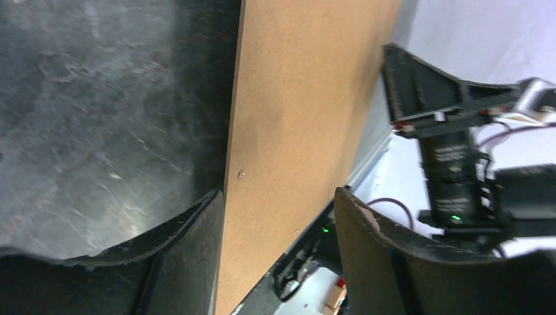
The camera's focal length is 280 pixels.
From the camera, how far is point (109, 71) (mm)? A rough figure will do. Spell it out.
One hundred fourteen millimetres.
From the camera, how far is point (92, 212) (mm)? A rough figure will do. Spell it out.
One hundred thirty-one millimetres.
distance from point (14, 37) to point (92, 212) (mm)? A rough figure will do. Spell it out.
Seventy-seven millimetres.
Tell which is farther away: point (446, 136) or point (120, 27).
Point (446, 136).
